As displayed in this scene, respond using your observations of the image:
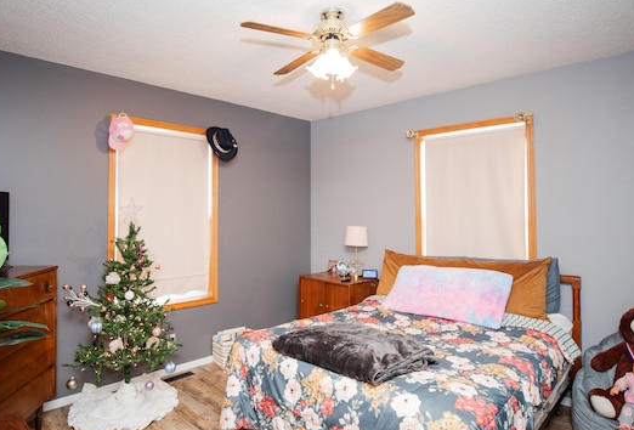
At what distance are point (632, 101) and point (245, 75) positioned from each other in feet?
9.62

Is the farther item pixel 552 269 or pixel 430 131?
pixel 430 131

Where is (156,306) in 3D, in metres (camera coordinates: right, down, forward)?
(-1.28, 0.73, 3.06)

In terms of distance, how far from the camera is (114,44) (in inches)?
106

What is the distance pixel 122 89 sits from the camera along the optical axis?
3351 mm

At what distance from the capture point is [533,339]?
2.56 metres

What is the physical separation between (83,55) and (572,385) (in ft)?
14.1

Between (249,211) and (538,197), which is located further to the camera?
(249,211)

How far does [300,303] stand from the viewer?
14.4 feet

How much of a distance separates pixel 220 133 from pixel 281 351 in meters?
2.39

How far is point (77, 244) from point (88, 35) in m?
1.59

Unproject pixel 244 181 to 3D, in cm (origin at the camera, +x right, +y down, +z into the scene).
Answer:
(-80, -36, 427)

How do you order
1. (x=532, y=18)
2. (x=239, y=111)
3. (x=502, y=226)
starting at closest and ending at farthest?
(x=532, y=18), (x=502, y=226), (x=239, y=111)

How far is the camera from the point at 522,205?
3442mm

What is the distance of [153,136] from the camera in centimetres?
358

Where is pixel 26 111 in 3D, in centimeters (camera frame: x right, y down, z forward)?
(-219, -78, 287)

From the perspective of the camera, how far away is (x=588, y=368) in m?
2.81

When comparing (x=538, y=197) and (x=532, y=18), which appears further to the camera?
(x=538, y=197)

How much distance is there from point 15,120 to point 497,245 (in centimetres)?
402

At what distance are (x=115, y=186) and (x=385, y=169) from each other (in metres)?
2.67

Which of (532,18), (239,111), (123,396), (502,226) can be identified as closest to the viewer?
(532,18)

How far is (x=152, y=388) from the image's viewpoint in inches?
119

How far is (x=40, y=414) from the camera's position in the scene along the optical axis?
8.55ft
